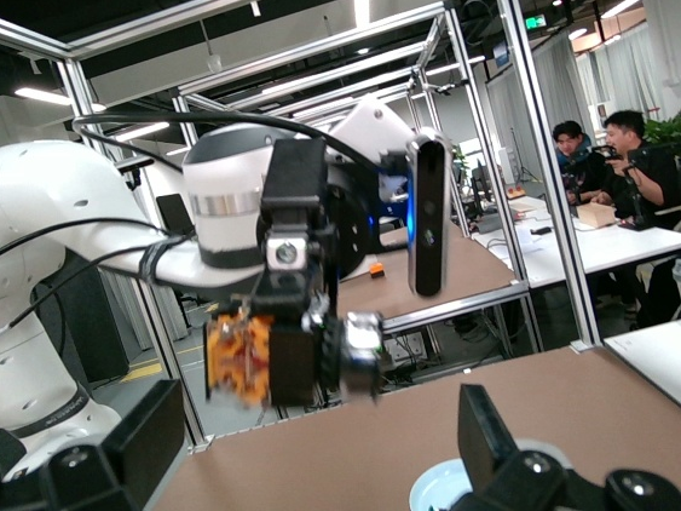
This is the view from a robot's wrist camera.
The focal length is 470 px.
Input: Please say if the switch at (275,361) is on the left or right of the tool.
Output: left
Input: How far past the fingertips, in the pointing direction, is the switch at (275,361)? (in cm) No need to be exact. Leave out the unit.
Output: 7
